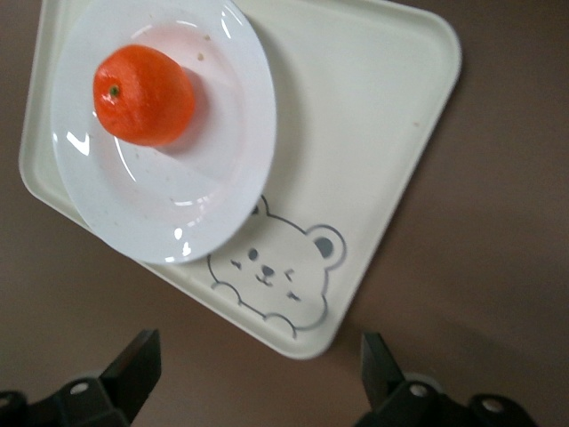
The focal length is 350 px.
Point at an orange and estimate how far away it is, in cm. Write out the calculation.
Location: (143, 91)
Opposite edges: (121, 139), (163, 54)
Apparent span = sqrt((163 - 121)^2 + (139 - 54)^2) = 95 px
Physical span ≈ 6.9 cm
Distance = focal length * physical span / apparent span = 350 * 6.9 / 95 = 25.4 cm
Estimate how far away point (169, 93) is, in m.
0.246
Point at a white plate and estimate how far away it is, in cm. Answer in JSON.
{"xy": [164, 205], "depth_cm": 30.5}
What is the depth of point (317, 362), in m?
0.281
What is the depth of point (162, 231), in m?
0.302
